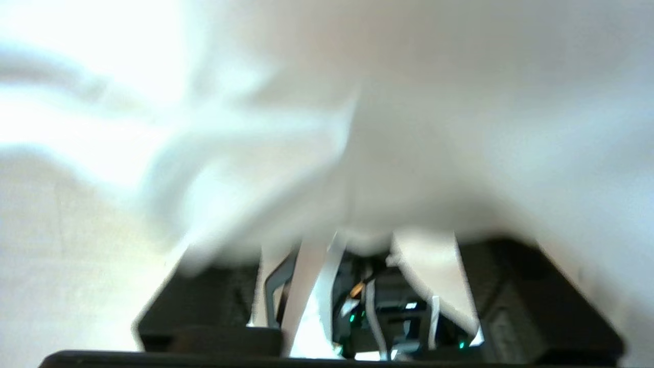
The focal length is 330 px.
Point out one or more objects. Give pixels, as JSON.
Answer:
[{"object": "duvet", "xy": [409, 128]}]

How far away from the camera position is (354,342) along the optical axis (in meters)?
0.76

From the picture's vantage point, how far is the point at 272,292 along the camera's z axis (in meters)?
0.68

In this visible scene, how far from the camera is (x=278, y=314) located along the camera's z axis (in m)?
0.70
